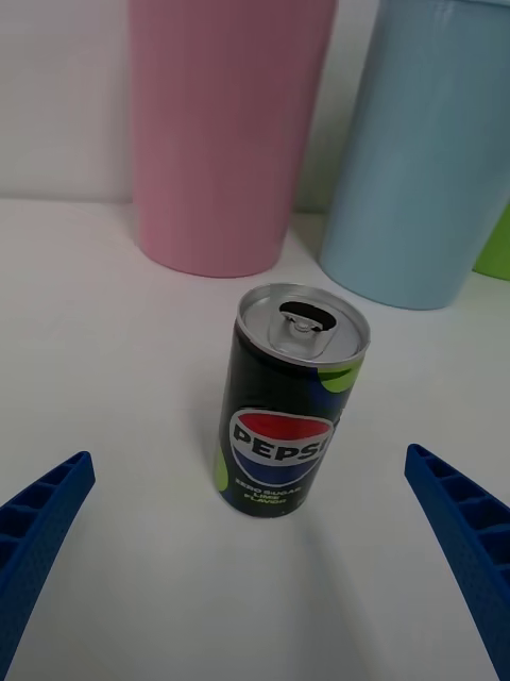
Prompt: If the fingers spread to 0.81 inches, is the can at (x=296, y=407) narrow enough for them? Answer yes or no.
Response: No.

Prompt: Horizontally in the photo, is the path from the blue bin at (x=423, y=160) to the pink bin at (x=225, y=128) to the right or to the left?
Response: left

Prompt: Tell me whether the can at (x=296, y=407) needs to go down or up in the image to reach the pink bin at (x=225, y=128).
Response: up

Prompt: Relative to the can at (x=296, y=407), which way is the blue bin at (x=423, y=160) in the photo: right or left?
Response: right

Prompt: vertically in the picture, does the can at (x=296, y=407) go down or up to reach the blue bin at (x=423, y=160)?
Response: up

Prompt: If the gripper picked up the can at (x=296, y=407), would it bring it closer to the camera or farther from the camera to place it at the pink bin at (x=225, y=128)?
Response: farther

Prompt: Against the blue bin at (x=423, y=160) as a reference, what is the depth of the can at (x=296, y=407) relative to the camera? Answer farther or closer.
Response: closer

